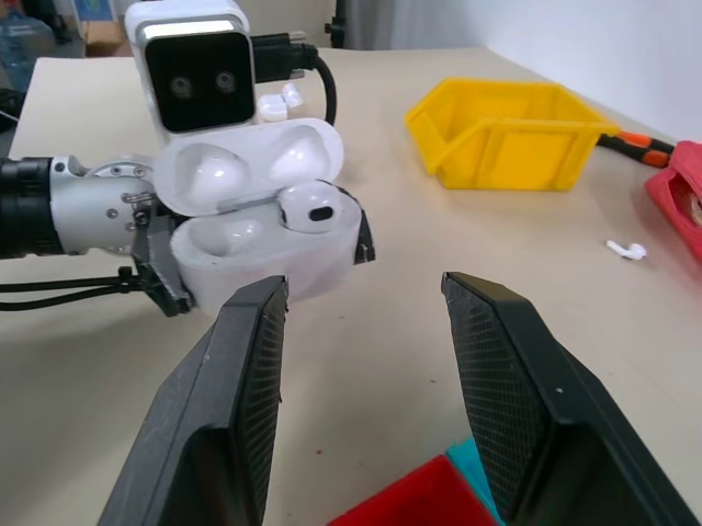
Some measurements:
the earbud @ (310, 205) width, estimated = 2 centimeters
estimated depth of the earbud @ (310, 205) = 14 centimeters
